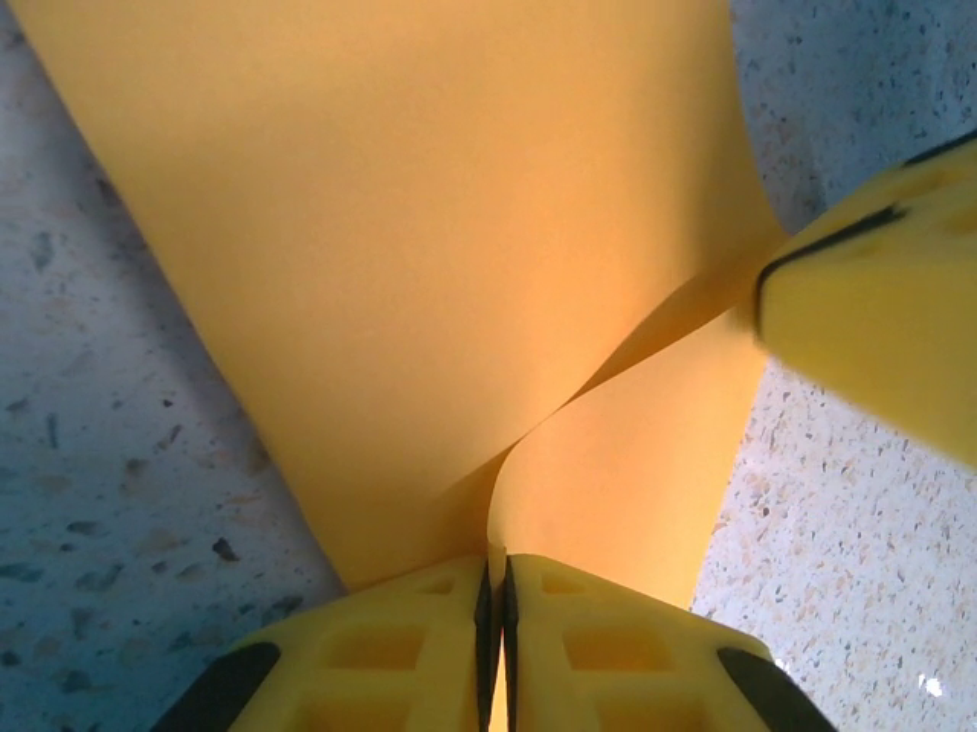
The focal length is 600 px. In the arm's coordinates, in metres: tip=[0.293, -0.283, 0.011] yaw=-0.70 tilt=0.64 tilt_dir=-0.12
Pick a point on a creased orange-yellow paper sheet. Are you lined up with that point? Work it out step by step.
Creased orange-yellow paper sheet: pixel (422, 214)
Spot straight below the gripper: (492, 579)
Gap right in the image: about -0.012 m
Gap up in the image: about 0.056 m
Image right, in the arm's axes = (cos(yaw), sin(yaw)) = (cos(-0.70), sin(-0.70)) = (0.765, -0.644)
Image up, in the arm's axes = (-sin(yaw), cos(yaw)) = (0.644, 0.765)
Move = gap right * image right + gap up * image up = -0.012 * (0.765, -0.644) + 0.056 * (0.644, 0.765) = (0.027, 0.051) m
Target = tip + move = (0.293, -0.283) + (0.027, 0.051) = (0.320, -0.232) m
Distance to move = sqrt(0.027^2 + 0.051^2) = 0.058 m
Lined up (within 0.02 m)? 0.058 >= 0.02, so no
